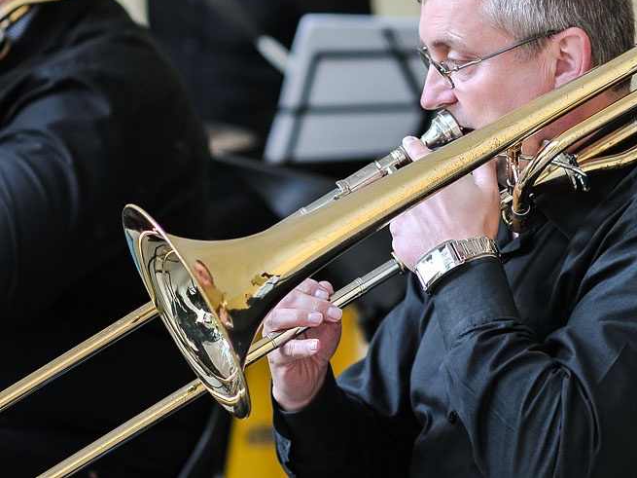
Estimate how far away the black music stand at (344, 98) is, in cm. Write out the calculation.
Opposite edges: (272, 121), (424, 121)
True size ~ 20.7 cm
Size in the image = 424 - 272 = 152 px
Focal length ~ 4240 px
Distance = focal length * true size / size in the image = 4240 * 20.7 / 152 = 577.4 cm
